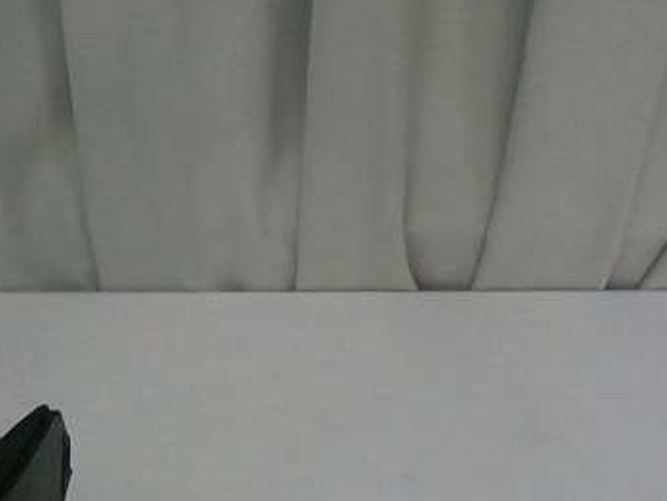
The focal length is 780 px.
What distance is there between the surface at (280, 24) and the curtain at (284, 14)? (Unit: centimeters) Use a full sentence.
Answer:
Going straight from the surface at (280, 24) to the curtain at (284, 14) covers 0.6 centimeters.
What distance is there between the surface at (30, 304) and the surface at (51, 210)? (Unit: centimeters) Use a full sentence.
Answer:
Going straight from the surface at (30, 304) to the surface at (51, 210) covers 7.9 centimeters.
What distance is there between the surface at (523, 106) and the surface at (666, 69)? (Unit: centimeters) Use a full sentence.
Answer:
Going straight from the surface at (523, 106) to the surface at (666, 69) covers 8.3 centimeters.
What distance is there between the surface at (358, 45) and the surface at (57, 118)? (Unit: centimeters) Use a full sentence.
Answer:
Going straight from the surface at (358, 45) to the surface at (57, 118) covers 19.3 centimeters.
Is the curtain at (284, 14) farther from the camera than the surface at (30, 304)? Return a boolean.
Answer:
False
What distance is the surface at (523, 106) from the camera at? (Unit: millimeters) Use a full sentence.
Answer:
In camera coordinates, the surface at (523, 106) has a depth of 461 millimeters.
